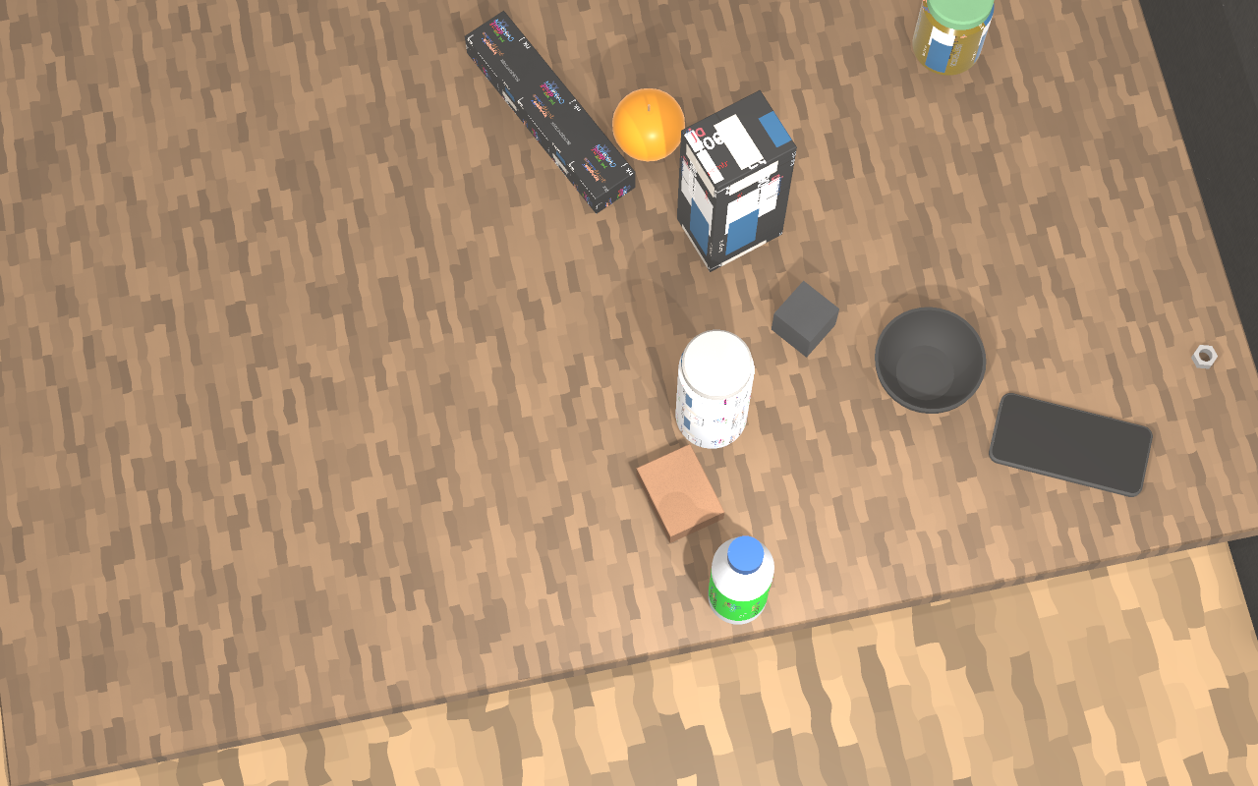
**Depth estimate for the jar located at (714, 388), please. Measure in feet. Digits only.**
6.1

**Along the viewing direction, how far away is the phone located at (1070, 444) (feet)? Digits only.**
6.5

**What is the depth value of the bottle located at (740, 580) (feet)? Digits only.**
6.0

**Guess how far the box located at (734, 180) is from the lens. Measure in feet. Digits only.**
6.1

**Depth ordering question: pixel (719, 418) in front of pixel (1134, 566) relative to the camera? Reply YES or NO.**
YES

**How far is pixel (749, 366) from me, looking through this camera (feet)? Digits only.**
6.1

